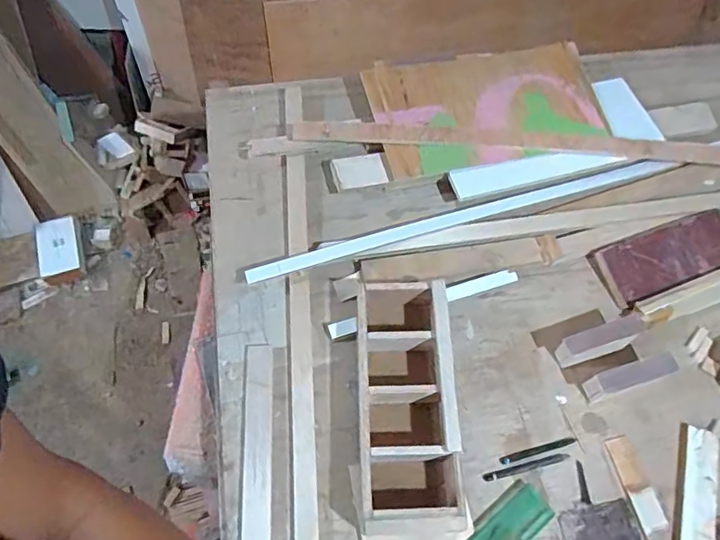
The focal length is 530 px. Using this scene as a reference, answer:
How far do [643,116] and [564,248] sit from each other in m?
0.284

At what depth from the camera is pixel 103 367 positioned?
149.3 cm

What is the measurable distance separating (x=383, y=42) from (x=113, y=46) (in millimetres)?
895

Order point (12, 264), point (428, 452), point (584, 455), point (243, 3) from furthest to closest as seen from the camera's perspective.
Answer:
point (12, 264)
point (243, 3)
point (584, 455)
point (428, 452)

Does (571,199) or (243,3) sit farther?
(243,3)

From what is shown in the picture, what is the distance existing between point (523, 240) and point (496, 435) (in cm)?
28.5

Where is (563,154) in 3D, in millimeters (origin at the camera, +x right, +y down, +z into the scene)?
(321, -181, 840)

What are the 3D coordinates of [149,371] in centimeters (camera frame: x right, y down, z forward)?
(-58.2, 28.2, 147.8)

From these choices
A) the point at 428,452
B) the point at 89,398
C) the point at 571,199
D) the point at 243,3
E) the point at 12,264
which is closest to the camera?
the point at 428,452

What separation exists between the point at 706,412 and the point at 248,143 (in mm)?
764

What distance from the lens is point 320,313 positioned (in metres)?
0.748

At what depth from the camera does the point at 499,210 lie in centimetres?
80.6

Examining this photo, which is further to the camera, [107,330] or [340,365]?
[107,330]

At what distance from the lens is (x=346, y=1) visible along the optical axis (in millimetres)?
1299

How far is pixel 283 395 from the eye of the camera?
2.274 feet

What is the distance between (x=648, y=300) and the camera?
747mm

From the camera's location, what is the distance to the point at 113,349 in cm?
151.1

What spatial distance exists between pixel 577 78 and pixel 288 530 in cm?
82.6

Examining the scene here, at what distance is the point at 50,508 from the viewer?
13.10 inches

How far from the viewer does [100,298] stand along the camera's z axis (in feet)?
5.154

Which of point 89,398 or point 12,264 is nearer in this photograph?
point 89,398

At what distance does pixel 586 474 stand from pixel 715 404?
0.214m

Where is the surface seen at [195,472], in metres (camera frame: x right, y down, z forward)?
(-0.229, 0.281, 0.744)
